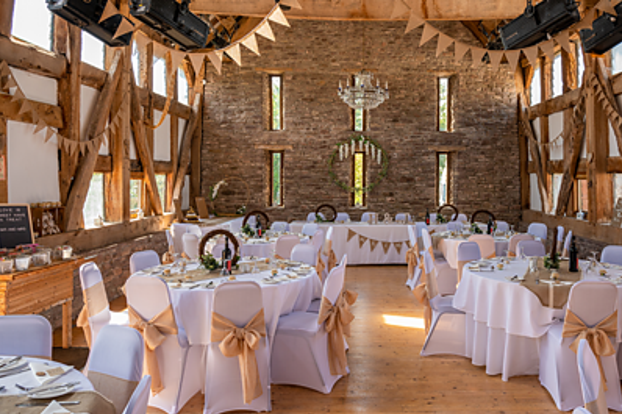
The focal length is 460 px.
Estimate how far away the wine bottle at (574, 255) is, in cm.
453.1
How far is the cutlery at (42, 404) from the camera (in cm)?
189.0
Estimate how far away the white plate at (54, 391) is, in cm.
197.1
